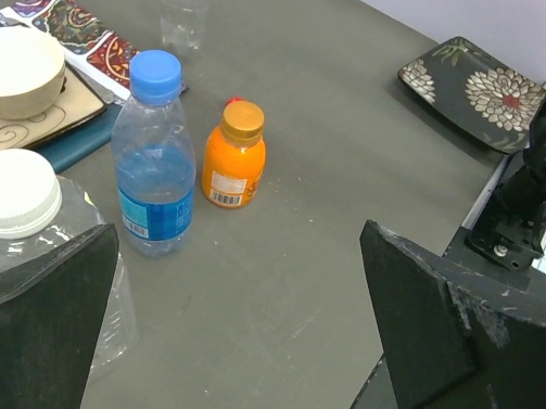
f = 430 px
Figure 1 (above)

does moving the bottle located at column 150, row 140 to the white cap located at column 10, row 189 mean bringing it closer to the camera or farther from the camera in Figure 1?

closer

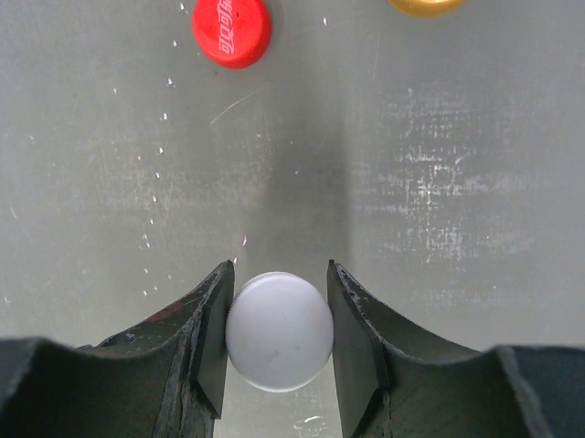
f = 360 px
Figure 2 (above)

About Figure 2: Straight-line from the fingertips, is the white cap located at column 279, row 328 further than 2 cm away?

Yes.

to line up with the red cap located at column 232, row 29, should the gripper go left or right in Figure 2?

left

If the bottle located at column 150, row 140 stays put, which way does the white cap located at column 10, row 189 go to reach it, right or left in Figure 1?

right

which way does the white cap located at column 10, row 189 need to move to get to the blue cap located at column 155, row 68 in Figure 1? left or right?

right

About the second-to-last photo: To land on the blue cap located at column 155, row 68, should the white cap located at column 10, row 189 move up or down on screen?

up

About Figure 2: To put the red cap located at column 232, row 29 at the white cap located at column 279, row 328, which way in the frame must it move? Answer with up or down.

down

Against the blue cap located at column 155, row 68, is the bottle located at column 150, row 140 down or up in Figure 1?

down

